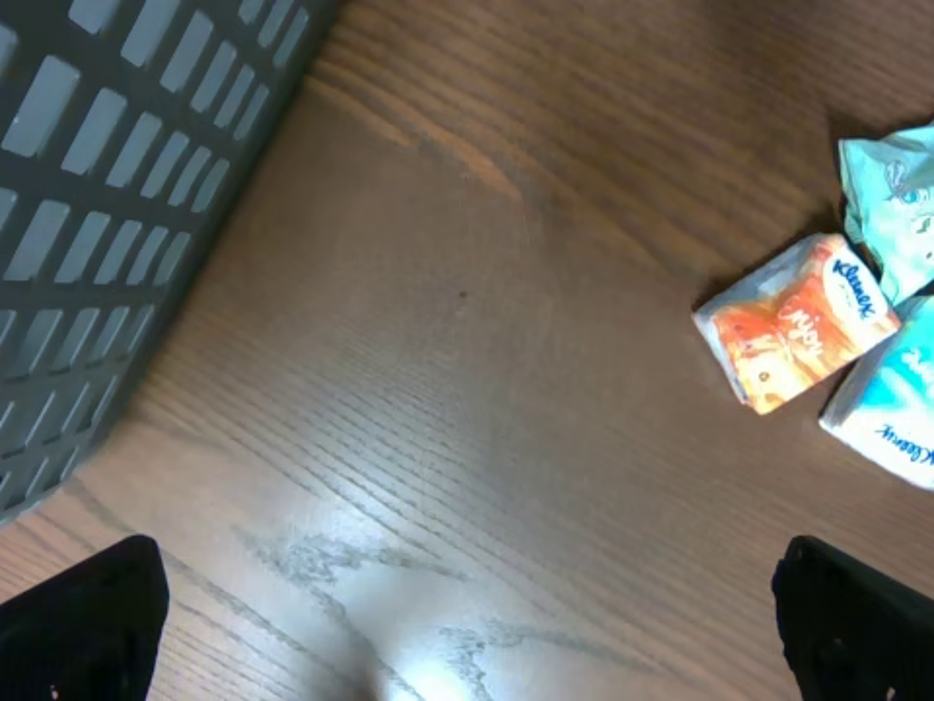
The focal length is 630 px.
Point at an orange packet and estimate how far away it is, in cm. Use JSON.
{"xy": [798, 320], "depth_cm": 27.2}
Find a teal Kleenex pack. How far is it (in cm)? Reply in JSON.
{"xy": [923, 390], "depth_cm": 27.2}
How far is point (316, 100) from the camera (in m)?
0.32
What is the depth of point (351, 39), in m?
0.31
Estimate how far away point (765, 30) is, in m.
0.30
